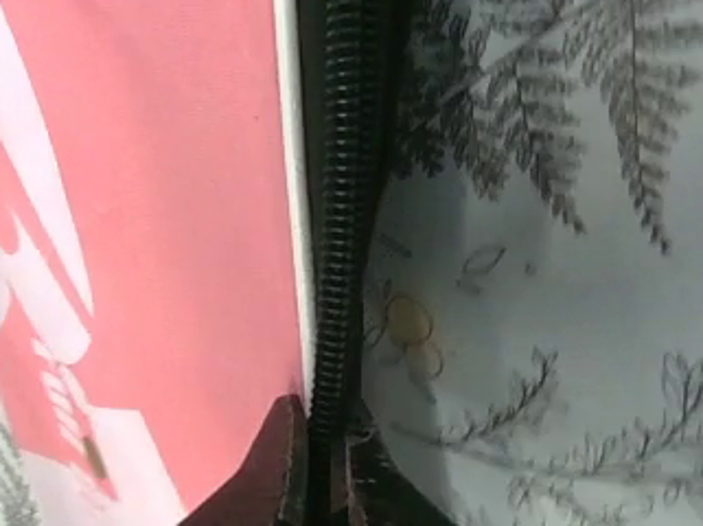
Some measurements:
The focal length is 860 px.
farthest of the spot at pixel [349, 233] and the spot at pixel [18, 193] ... the spot at pixel [18, 193]
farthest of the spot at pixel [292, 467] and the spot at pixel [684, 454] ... the spot at pixel [684, 454]
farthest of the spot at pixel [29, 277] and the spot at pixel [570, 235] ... the spot at pixel [29, 277]
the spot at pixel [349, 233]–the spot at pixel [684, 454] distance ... 0.060 metres
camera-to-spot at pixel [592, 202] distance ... 0.124 metres
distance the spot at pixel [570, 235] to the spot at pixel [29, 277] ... 0.148 metres
